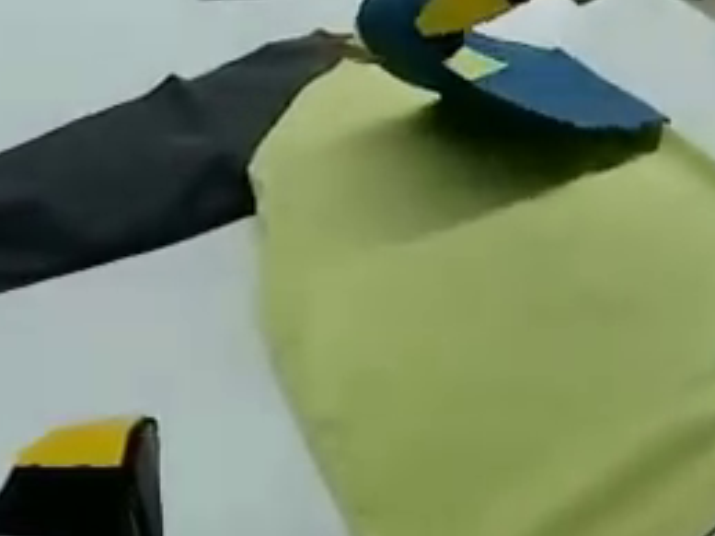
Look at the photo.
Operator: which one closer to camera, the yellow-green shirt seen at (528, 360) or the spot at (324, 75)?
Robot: the yellow-green shirt seen at (528, 360)
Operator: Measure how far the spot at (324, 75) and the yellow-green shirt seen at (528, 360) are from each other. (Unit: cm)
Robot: 25.6 cm
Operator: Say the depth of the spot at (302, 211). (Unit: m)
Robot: 0.296 m
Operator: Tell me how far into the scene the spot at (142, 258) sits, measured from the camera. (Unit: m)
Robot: 0.269 m
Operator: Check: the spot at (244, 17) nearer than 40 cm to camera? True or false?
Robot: false
